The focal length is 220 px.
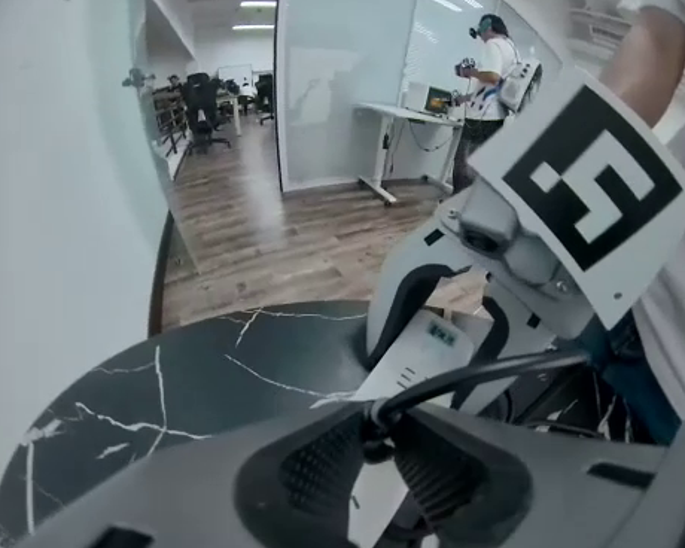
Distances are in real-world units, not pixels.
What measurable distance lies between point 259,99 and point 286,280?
4.090 meters

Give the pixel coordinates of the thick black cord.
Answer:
(492, 376)

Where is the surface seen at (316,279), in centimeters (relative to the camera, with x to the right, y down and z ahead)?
(-14.6, 2.8, 126.1)

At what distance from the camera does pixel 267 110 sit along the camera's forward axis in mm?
3664

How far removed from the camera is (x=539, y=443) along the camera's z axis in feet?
0.125

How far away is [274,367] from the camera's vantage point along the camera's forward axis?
0.539 feet

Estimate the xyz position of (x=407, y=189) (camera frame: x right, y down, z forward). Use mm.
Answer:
(664, -899, 2245)

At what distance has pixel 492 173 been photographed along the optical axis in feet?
0.250

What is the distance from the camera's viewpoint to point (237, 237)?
148.6cm

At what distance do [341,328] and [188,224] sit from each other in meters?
1.883

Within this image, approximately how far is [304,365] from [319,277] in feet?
3.631

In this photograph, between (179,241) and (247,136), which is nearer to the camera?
(179,241)

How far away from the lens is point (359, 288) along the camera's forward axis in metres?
1.231

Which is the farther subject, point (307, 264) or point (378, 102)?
point (378, 102)

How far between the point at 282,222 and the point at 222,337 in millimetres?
1553

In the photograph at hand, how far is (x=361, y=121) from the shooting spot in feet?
5.979

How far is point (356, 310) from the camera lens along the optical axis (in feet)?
0.688

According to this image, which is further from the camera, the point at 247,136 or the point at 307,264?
the point at 247,136
